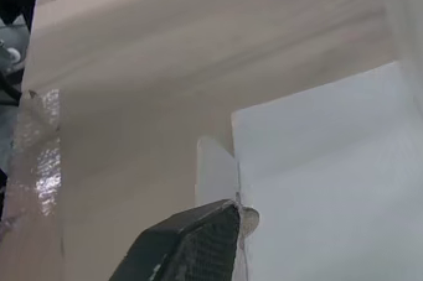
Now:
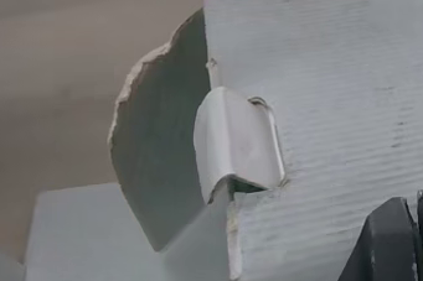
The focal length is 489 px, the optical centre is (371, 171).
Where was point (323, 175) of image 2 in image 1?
out of view
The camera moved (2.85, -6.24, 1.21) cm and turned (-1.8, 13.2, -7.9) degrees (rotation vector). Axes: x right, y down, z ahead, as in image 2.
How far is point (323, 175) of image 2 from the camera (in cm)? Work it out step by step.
In image 1: out of view, so can't triangulate
Estimated depth ≈ 11.3 cm
